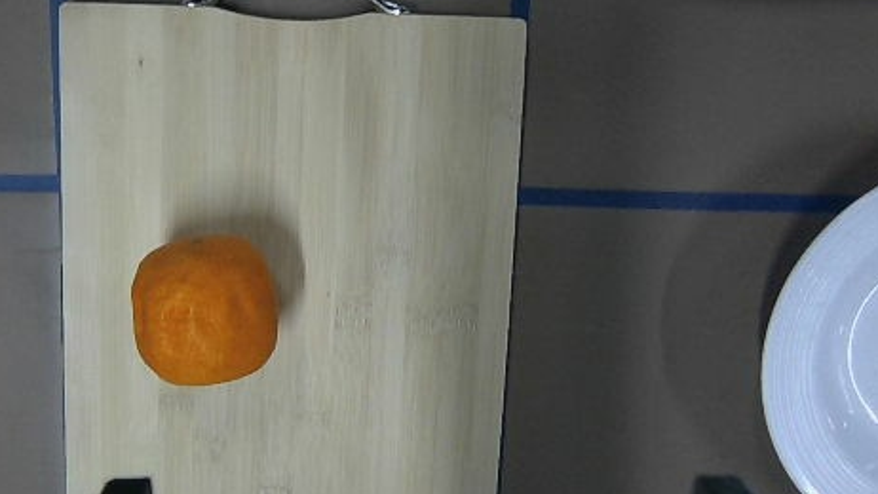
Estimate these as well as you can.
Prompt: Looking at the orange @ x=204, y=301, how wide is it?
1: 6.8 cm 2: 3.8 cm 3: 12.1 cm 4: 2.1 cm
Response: 1

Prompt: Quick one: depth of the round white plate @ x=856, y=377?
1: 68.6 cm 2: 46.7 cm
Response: 2

